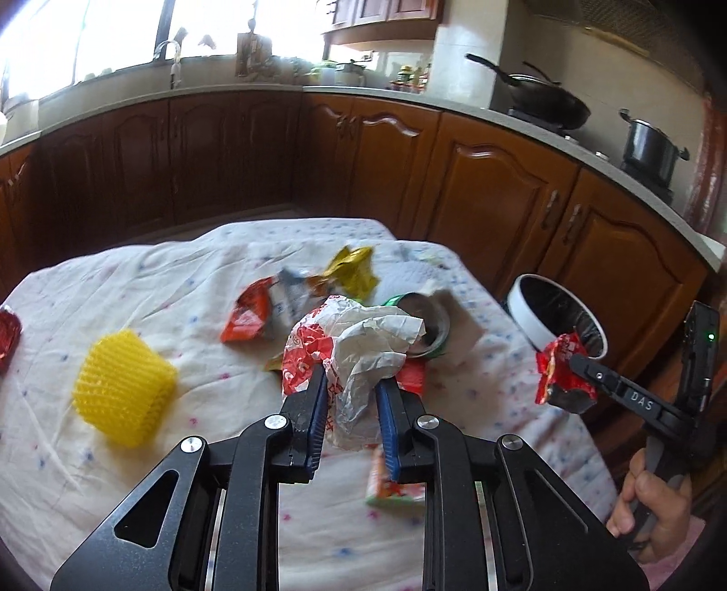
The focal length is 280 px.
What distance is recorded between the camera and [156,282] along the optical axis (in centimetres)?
30.3

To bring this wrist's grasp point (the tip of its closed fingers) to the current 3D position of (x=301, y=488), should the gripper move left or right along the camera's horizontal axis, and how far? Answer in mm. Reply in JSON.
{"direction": "left", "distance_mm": 35}

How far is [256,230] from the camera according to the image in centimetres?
54.7

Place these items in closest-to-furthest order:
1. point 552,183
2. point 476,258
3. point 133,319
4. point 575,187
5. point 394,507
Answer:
point 394,507 < point 133,319 < point 575,187 < point 552,183 < point 476,258

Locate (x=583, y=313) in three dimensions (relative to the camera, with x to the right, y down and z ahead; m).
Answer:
(0.425, 0.027, 0.380)

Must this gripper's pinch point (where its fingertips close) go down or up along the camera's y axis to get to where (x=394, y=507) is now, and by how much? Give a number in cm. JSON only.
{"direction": "down", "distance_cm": 11.9}

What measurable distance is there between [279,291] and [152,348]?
150mm

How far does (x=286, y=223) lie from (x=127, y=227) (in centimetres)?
109.7

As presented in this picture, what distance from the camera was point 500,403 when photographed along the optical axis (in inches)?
9.63

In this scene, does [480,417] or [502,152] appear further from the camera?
[502,152]

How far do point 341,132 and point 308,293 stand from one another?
110.8 centimetres

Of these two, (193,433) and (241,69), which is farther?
(241,69)

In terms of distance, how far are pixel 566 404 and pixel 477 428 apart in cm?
9.1

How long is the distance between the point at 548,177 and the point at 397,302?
631 millimetres

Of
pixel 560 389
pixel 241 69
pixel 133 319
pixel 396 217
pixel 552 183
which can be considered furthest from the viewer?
pixel 241 69

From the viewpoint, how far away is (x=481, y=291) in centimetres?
39.1

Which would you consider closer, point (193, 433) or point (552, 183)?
point (193, 433)

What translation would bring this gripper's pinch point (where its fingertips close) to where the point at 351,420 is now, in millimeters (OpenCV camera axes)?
(1, 11, -30)

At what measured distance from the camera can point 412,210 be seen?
93.4cm

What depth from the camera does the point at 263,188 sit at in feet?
4.71

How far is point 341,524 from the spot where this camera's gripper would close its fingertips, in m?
0.12

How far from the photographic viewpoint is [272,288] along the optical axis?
0.807 feet

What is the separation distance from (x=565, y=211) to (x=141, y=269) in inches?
34.55

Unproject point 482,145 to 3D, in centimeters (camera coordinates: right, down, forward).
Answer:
(37.2, -43.1, 64.2)

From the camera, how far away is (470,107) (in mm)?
605

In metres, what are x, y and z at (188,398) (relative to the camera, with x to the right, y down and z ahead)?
(-0.140, 0.086, 0.203)

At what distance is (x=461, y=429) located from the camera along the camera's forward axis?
0.22 m
